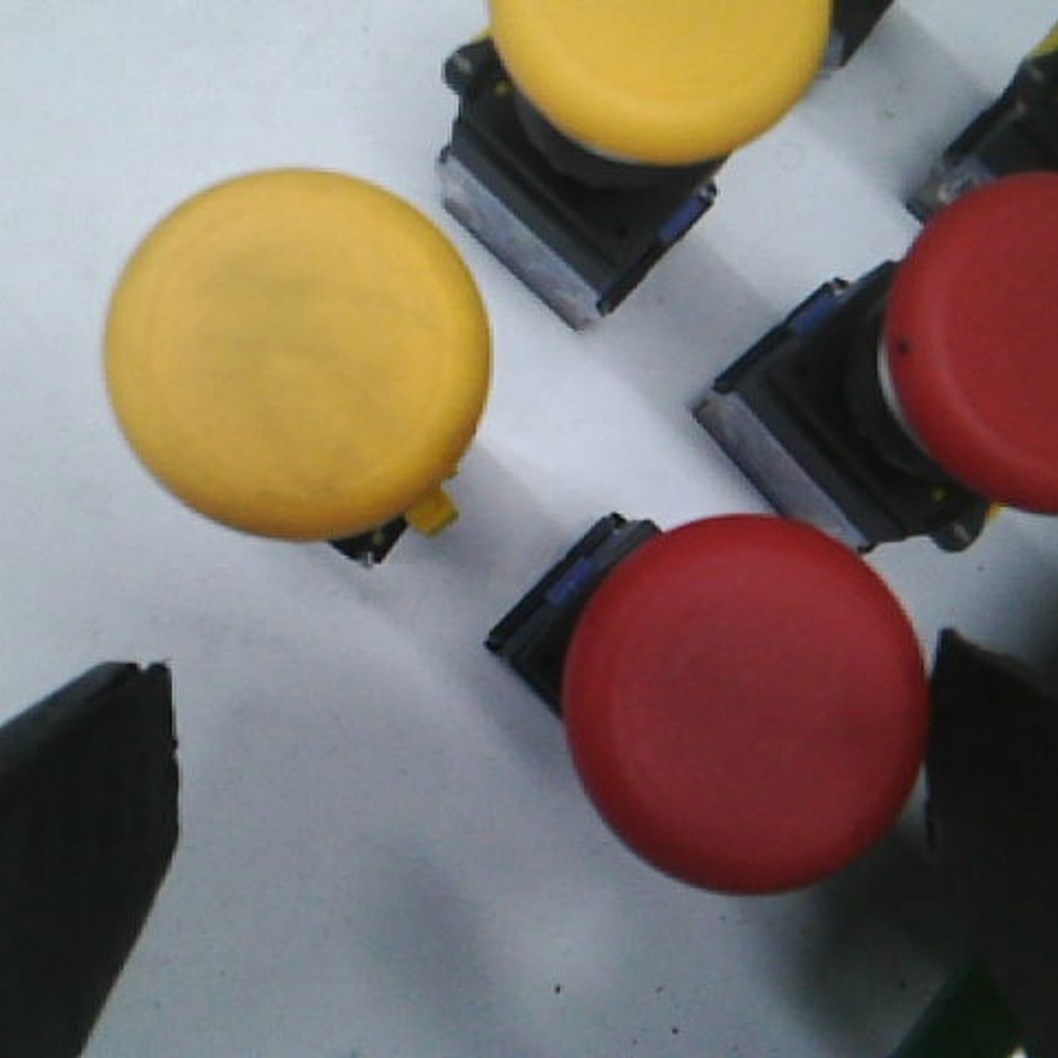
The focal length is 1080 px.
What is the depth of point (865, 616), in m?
0.11
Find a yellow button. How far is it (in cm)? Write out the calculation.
Pixel: (300, 329)
Opposite edges: (106, 354), (488, 354)
Apparent size = 488 - 106 = 382 px
True size: about 3.7 cm
Distance from the camera = focal length * true size / apparent size = 1080 * 3.7 / 382 = 10.5 cm
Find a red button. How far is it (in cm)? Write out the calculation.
Pixel: (748, 706)
Opposite edges: (746, 516), (746, 891)
Apparent size = 891 - 516 = 375 px
True size: about 3.7 cm
Distance from the camera = focal length * true size / apparent size = 1080 * 3.7 / 375 = 10.7 cm
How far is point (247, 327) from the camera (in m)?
0.11
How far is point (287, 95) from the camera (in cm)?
18.6
